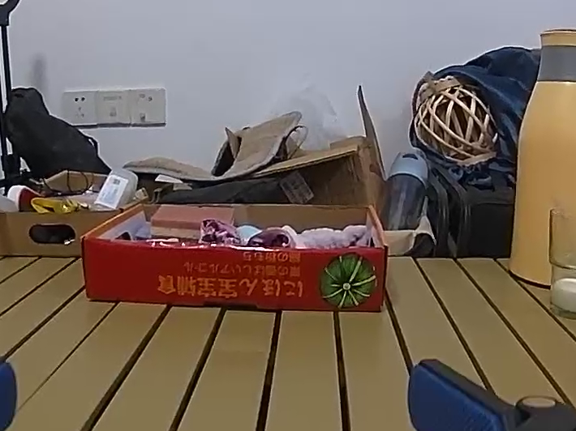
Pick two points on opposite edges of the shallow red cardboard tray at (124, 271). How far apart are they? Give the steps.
Actual size ≈ 31.7 cm
Opposite edges: (82, 254), (386, 259)
Size in pixels = √((386 - 82)² + (259 - 254)²) = 304 px
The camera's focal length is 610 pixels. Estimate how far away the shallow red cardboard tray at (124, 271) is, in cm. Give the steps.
Distance from the camera = focal length · actual size / size in pixels = 610 · 31.7 / 304 = 63.6 cm
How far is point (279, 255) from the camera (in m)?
0.598
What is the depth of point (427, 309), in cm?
59.6
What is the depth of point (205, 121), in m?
1.378
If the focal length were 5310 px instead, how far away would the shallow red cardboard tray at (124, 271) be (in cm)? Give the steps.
Distance from the camera = focal length · actual size / size in pixels = 5310 · 31.7 / 304 = 553.7 cm
